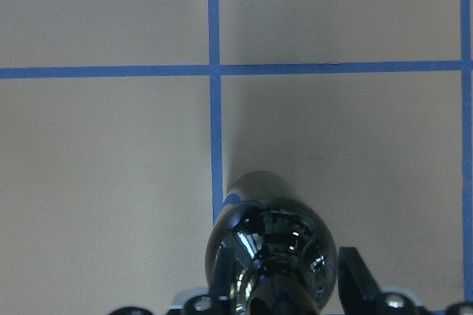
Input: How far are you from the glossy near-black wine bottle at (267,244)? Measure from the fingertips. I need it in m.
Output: roughly 0.020 metres
